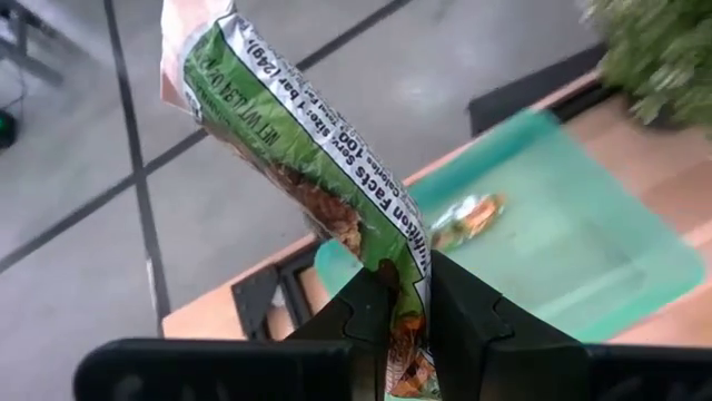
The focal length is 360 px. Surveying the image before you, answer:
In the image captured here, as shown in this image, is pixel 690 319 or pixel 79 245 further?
pixel 79 245

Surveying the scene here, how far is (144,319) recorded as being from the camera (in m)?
1.38

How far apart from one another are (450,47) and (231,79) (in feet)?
4.72

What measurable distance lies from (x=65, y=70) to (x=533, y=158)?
2718mm

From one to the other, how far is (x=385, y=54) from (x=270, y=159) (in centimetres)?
148.4

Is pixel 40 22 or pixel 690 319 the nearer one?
pixel 690 319

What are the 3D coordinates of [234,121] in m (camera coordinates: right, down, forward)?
(-0.025, -0.016, 0.071)

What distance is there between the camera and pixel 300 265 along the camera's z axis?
0.40m

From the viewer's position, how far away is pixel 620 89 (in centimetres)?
34.8

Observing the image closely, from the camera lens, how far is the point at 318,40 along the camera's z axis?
1.58 m

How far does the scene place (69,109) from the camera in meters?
1.99

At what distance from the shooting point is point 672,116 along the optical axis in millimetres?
324

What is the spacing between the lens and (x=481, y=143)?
35.5cm

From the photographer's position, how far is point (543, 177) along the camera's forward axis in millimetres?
347

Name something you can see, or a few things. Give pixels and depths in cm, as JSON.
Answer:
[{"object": "green-wrapped granola bar", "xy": [300, 167], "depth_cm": 7.4}]

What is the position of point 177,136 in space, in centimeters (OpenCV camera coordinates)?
(-83.8, -31.4, 164.8)

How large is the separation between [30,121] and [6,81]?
0.51 metres

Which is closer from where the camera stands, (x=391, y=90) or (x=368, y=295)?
(x=368, y=295)
